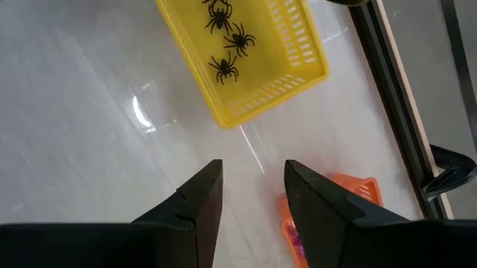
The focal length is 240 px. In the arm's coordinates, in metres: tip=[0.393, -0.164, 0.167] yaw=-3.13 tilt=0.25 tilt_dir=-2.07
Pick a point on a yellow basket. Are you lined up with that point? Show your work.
Yellow basket: at (246, 52)
Spot straight below the gripper: (228, 128)
Offset right in the picture ~ 0.018 m
Offset up in the picture ~ 0.081 m
Picture right, in the arm's axes = (cos(yaw), sin(yaw)) = (cos(-3.13), sin(-3.13)) = (-1.000, -0.012)
Picture up, in the arm's axes = (-sin(yaw), cos(yaw)) = (0.012, -1.000)
Move = offset right * picture right + offset up * picture up = 0.018 * (-1.000, -0.012) + 0.081 * (0.012, -1.000) = (-0.017, -0.081) m
Target = tip + move = (0.393, -0.164) + (-0.017, -0.081) = (0.376, -0.245) m
Length of the move = sqrt((-0.017)**2 + (-0.081)**2) = 0.083 m
Lined up (within 0.02 m)? 0.083 >= 0.02, so no
